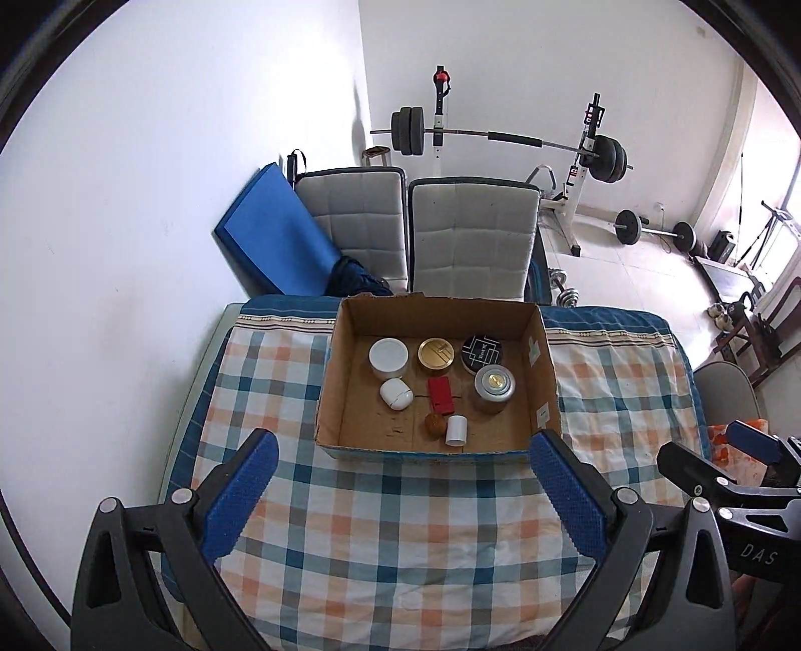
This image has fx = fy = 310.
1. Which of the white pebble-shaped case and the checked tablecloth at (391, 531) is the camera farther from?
The white pebble-shaped case
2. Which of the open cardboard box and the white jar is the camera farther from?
The white jar
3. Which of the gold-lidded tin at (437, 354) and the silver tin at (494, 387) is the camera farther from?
The gold-lidded tin
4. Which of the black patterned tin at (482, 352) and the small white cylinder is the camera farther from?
The black patterned tin
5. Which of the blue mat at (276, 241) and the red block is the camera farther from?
The blue mat
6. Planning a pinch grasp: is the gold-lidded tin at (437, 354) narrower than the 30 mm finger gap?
No
